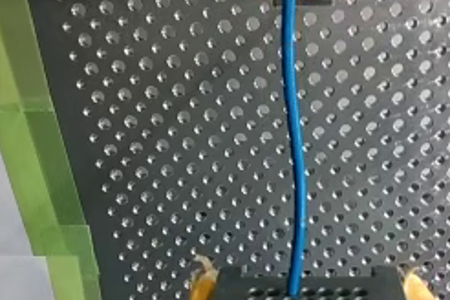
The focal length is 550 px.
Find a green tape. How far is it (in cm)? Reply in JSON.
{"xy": [28, 167], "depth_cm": 42.9}
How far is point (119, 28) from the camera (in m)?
0.388
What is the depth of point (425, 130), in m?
0.413
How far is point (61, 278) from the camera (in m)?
0.466
